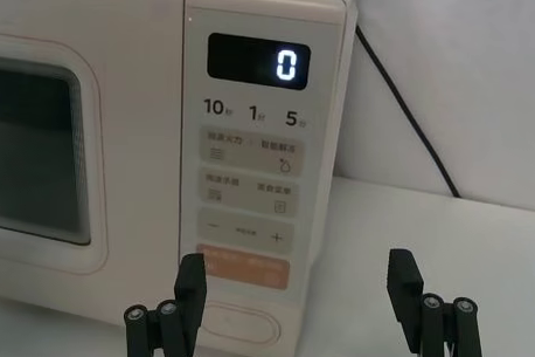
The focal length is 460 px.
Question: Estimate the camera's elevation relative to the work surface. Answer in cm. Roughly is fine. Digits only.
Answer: 29

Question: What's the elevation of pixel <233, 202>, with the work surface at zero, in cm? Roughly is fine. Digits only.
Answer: 14

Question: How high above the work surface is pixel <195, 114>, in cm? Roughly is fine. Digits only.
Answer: 19

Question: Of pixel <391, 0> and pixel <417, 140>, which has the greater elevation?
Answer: pixel <391, 0>

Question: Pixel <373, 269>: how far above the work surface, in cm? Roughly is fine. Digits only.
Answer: 0

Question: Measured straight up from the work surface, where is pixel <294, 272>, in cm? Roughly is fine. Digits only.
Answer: 10

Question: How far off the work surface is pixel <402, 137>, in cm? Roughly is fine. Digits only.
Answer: 7

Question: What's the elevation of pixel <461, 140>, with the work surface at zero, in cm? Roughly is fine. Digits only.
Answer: 8

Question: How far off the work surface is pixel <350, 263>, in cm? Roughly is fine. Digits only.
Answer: 0

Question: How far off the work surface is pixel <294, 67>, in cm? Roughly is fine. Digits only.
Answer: 22

